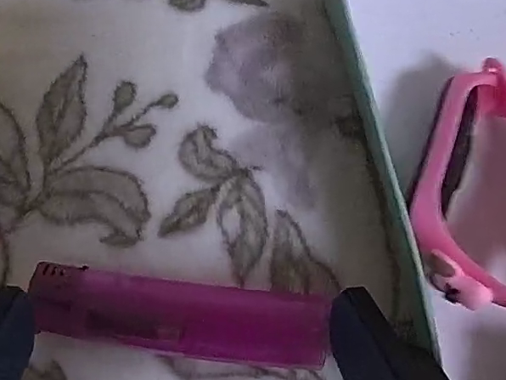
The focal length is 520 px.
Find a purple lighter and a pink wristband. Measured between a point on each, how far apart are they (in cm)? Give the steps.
Purple lighter: at (77, 301), depth ≈ 13.2 cm
Pink wristband: at (492, 90), depth ≈ 12.1 cm
Offset in the image plane ≈ 12.4 cm
Depth offset = 13.2 - 12.1 = 1.1 cm
Total distance = sqrt(offset in the image plane^2 + depth offset^2) = sqrt(12.4^2 + 1.1^2) = 12.4 cm
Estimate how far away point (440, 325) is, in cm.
12.1
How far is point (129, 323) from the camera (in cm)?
12.8
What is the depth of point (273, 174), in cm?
14.4
